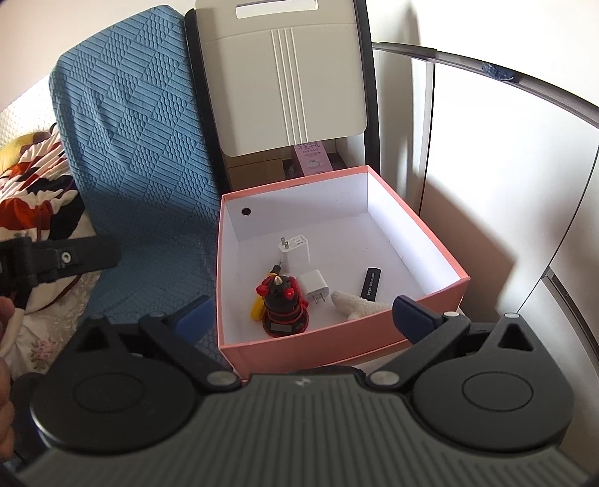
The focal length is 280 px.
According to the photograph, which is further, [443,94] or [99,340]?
[443,94]

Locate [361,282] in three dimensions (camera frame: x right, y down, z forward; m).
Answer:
(0.105, 0.092, 0.473)

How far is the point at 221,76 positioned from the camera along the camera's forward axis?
0.442 meters

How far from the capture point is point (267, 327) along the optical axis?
413mm

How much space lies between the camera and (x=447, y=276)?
34.4cm

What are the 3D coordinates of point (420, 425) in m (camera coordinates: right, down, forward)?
(0.023, 0.038, 0.040)

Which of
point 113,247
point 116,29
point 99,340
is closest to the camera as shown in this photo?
point 99,340

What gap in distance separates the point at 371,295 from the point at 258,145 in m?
0.349

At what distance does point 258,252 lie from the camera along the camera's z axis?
56.4cm

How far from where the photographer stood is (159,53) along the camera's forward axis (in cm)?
39.3

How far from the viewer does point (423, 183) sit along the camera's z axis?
24.27 inches

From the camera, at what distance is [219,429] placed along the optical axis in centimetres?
4.0

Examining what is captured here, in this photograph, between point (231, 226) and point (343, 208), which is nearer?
point (231, 226)

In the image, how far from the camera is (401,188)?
73.2cm

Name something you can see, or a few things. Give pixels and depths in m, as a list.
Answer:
- pink box (337, 347): 0.295 m

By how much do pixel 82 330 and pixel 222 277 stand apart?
31.7cm

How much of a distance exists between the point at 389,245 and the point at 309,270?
0.168m

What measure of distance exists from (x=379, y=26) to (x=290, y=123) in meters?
0.493
